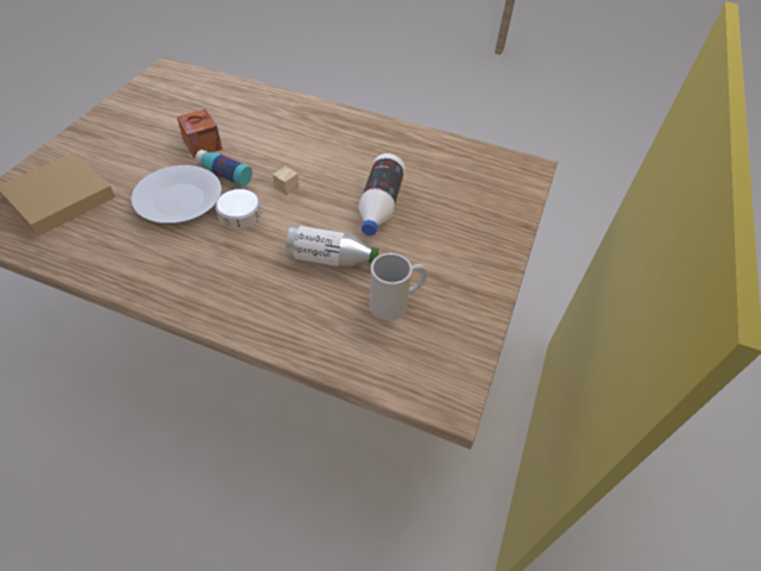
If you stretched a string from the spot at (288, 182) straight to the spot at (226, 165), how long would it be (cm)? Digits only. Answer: 13
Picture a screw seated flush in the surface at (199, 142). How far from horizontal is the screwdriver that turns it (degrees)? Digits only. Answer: 0
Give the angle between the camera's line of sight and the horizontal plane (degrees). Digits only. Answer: 51
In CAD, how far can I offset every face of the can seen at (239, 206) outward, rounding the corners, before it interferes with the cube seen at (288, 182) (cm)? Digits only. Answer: 6
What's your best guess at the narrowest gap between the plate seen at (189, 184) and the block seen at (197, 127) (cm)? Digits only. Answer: 5
